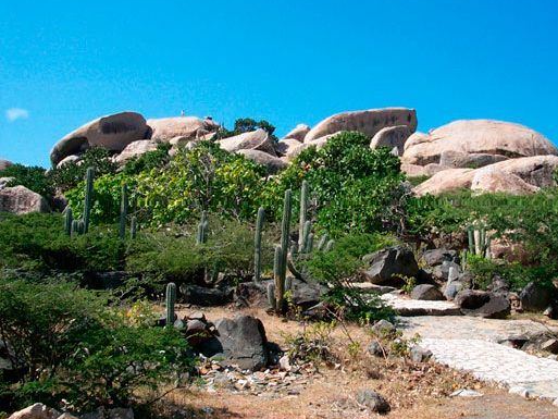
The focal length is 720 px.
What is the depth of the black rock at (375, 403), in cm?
756.8
